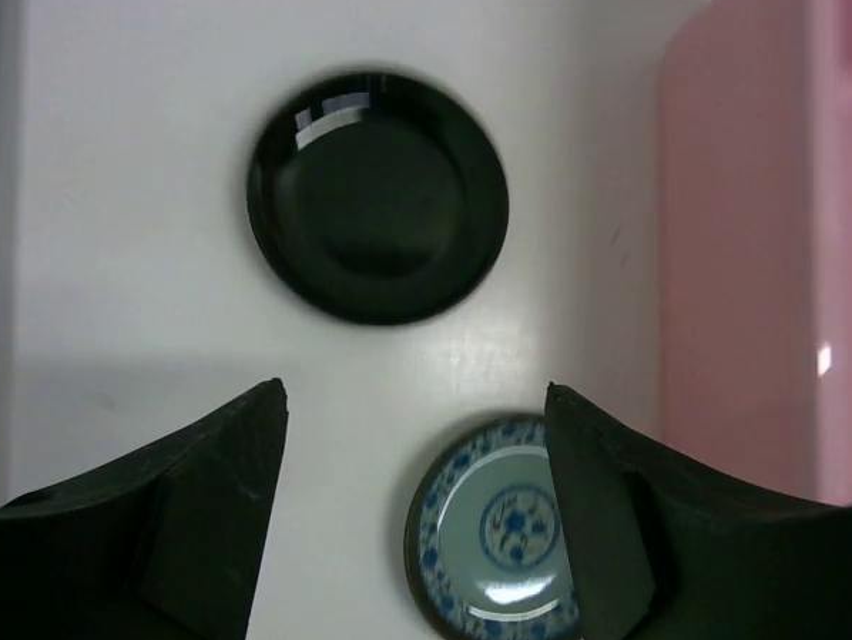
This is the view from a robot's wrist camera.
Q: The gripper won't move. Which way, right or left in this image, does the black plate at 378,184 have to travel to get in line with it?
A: Right
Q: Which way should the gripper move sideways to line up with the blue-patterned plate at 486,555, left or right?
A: Right
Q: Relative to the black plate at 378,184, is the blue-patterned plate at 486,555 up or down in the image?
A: Down
